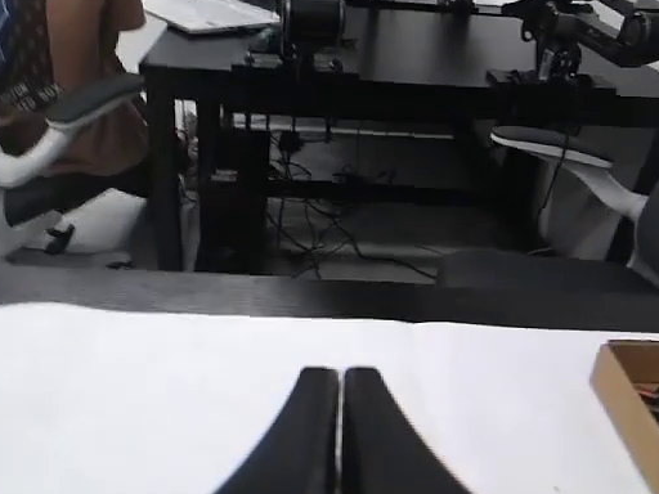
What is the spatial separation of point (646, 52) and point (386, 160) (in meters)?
1.585

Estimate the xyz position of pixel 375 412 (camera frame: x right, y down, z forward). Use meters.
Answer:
(0.007, 0.025, 0.096)

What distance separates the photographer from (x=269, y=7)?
1.593m

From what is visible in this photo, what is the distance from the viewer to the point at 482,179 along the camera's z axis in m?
2.462

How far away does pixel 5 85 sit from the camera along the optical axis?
1296 millimetres

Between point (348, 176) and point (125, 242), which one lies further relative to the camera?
point (348, 176)

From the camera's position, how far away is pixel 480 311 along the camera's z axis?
59.7 cm

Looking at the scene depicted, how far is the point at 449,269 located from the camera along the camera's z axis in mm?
1230

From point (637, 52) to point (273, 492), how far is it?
3.722ft

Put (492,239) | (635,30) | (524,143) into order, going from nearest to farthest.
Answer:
(635,30) → (524,143) → (492,239)

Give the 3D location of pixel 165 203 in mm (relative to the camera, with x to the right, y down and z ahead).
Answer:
(-356, -94, 1382)

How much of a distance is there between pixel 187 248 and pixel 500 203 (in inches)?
46.00

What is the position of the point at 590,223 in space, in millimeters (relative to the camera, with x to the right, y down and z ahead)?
(716, -66, 1751)

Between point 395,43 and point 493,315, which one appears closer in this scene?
point 493,315

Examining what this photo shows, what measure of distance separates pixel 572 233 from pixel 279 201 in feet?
3.225

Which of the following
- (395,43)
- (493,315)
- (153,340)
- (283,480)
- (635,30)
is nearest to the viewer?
(283,480)

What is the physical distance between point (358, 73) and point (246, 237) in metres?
0.612

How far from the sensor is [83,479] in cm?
39.6

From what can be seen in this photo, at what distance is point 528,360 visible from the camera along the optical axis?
1.766 ft

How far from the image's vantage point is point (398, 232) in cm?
214.3

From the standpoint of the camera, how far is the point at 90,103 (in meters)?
1.271

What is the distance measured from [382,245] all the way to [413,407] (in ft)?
5.223

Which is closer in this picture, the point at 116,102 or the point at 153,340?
the point at 153,340
